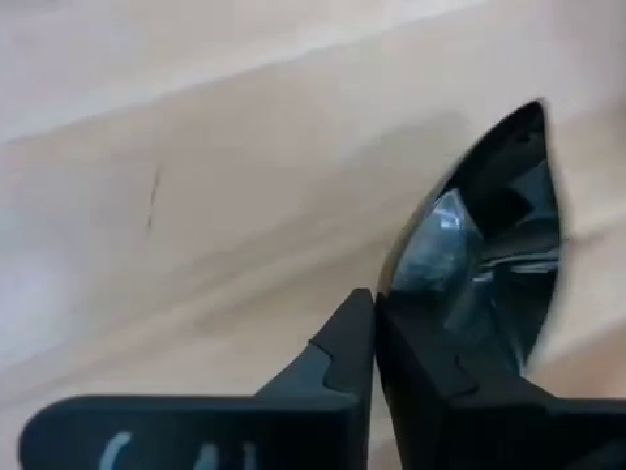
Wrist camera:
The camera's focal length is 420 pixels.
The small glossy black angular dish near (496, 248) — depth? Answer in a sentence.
In this image, the depth of the small glossy black angular dish near (496, 248) is roughly 10.6 centimetres.
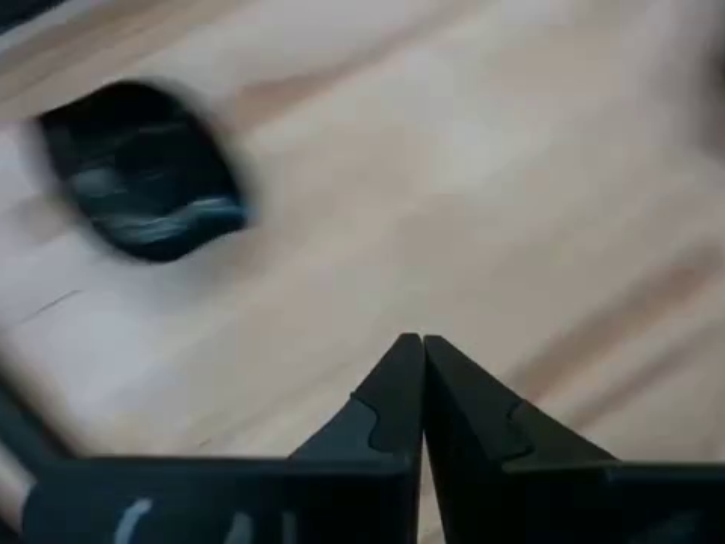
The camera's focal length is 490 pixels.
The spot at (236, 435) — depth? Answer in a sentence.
In this image, the depth of the spot at (236, 435) is roughly 31.1 centimetres.
